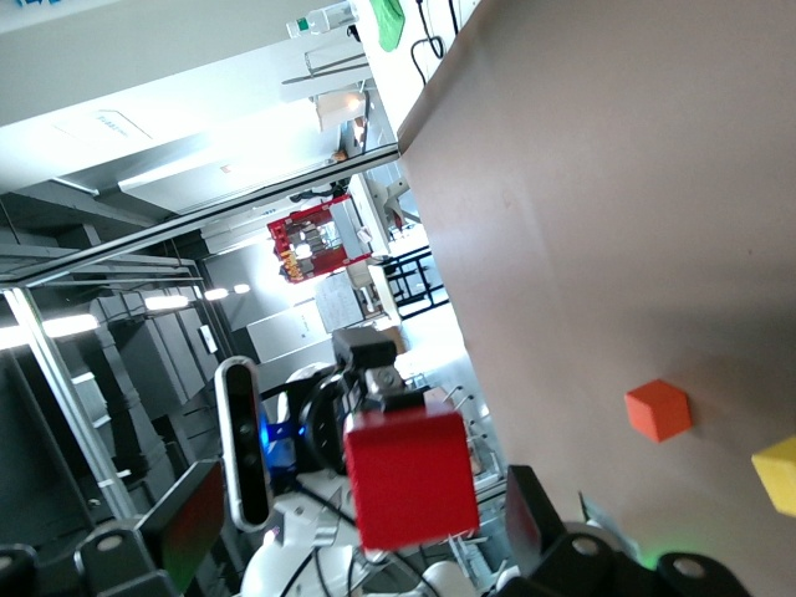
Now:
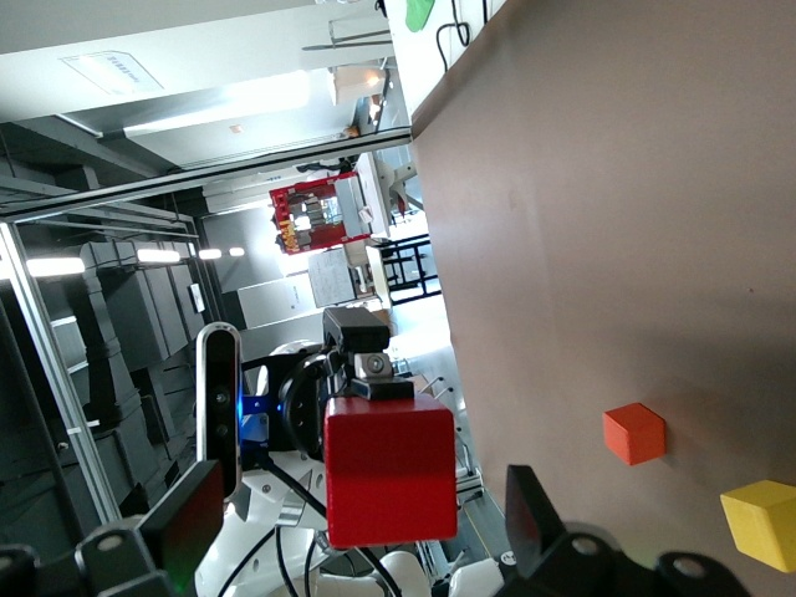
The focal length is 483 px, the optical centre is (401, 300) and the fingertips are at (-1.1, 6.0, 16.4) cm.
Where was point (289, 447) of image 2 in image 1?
[316, 467]
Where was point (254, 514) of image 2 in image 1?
[290, 538]
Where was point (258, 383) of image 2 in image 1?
[278, 410]
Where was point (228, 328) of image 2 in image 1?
[243, 362]
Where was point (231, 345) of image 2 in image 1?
[248, 377]
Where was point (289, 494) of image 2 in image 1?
[321, 514]
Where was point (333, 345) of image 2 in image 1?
[345, 364]
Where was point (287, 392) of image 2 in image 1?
[308, 415]
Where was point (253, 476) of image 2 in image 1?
[284, 501]
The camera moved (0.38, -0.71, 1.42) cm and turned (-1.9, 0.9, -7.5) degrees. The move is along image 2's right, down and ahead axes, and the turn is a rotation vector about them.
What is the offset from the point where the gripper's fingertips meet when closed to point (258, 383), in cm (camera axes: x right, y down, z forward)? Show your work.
Same point in image 1: (278, 410)
Lens distortion: small, but the point shifts too little to triangulate reliably
Depth by eye ≈ 37.0 cm
Right of the camera = (x − centre x) × depth / focal length = (258 − 401) × 37.0 / 483 = -11.0 cm
Down from the camera = (y − centre y) × depth / focal length = (383 − 300) × 37.0 / 483 = 6.4 cm
Offset = (right, down, depth) − fingertips = (-11.0, 6.4, 37.0) − (-1.1, 6.0, 16.4) = (-9.9, 0.4, 20.6) cm
Between the fingers? no
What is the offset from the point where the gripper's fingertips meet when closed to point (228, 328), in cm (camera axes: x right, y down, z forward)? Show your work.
Same point in image 1: (243, 362)
Lens distortion: small, but the point shifts too little to triangulate reliably
Depth by eye ≈ 33.1 cm
Right of the camera = (x − centre x) × depth / focal length = (228 − 401) × 33.1 / 483 = -11.9 cm
Down from the camera = (y − centre y) × depth / focal length = (328 − 300) × 33.1 / 483 = 1.9 cm
Offset = (right, down, depth) − fingertips = (-11.9, 1.9, 33.1) − (-1.1, 6.0, 16.4) = (-10.8, -4.1, 16.7) cm
Between the fingers? no
